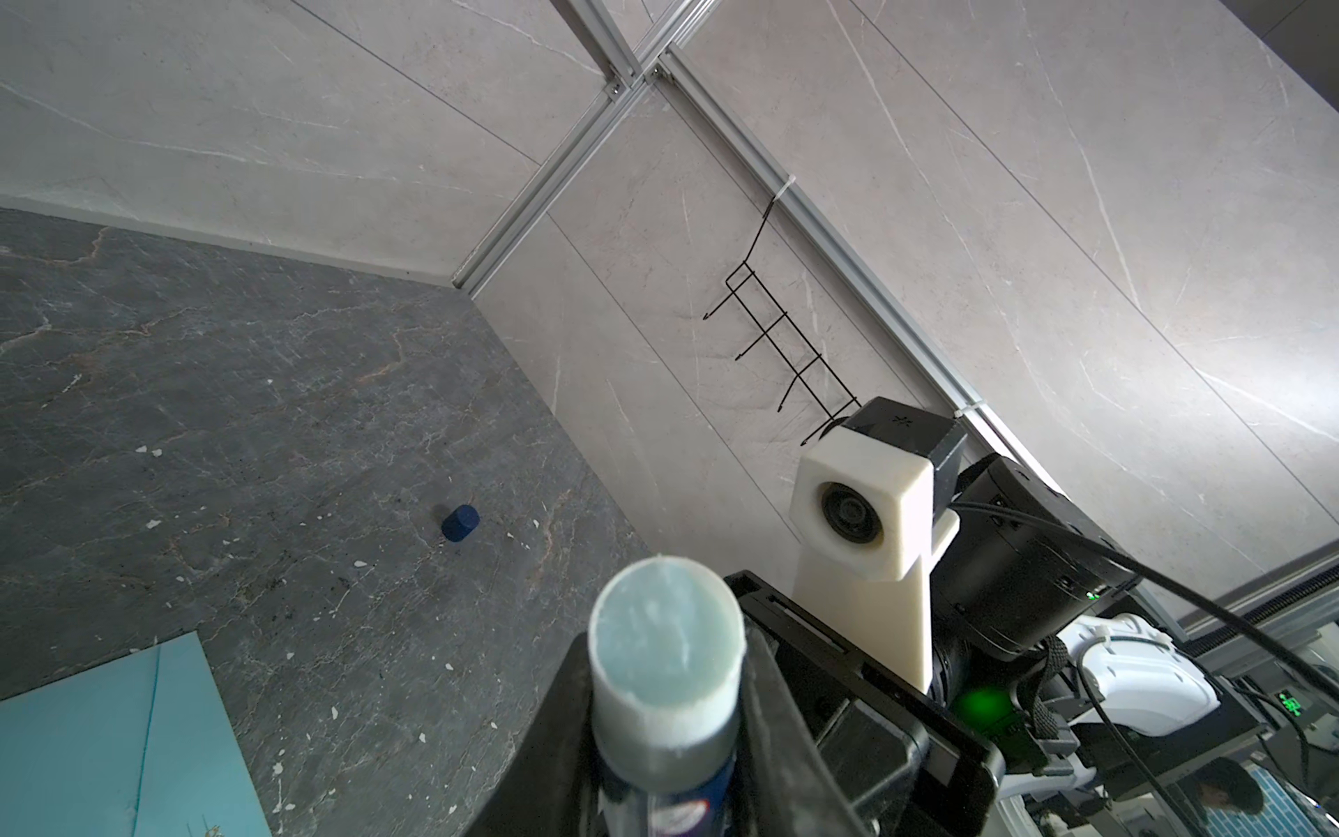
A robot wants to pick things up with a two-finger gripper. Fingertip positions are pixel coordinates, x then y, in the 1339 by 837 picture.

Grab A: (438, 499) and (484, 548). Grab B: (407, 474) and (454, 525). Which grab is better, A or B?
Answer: A

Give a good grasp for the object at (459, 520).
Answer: [[441, 510], [474, 544]]

